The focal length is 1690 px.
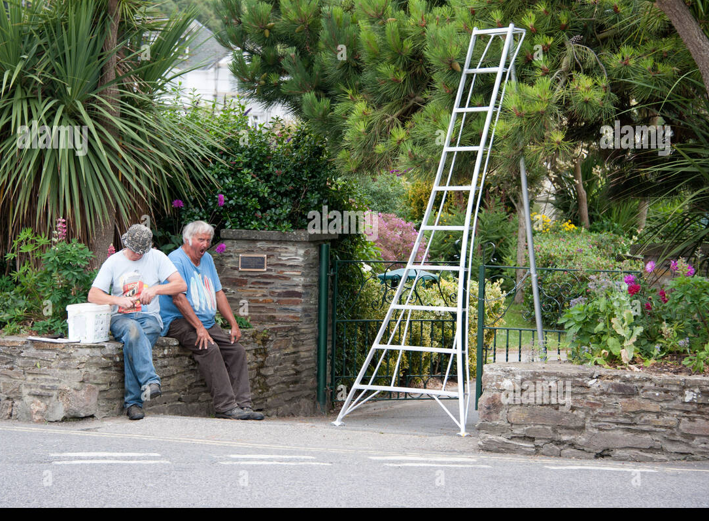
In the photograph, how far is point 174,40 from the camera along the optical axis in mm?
17729

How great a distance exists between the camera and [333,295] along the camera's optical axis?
63.3 feet

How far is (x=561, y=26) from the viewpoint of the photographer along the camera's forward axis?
16.7m

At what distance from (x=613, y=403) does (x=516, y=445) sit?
888 millimetres

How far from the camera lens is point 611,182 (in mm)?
15710

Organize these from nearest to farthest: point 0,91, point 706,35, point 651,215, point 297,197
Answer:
point 706,35 → point 0,91 → point 297,197 → point 651,215

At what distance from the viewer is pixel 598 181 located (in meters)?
35.7

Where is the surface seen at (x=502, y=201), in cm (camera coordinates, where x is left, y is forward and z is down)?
(-351, 3996, -139)

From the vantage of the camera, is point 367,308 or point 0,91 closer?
point 0,91

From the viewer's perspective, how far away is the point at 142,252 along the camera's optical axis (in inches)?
547

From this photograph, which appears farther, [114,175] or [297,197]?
[297,197]

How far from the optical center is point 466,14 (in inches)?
672

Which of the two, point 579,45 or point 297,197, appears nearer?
point 579,45

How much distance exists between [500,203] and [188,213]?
71.1 ft

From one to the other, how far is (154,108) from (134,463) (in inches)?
301

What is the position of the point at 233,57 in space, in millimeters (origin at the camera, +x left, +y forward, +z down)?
(1569, 21886, -2640)

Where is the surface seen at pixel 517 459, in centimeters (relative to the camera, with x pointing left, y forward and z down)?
(-112, 1168, 138)

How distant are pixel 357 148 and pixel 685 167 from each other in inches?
186

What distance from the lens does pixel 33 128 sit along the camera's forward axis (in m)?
15.2

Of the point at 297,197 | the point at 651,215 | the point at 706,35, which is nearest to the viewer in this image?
the point at 706,35

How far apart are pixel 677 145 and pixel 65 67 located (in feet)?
19.7

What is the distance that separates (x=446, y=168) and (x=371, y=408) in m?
3.83

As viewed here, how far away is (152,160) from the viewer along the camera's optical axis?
54.7 feet
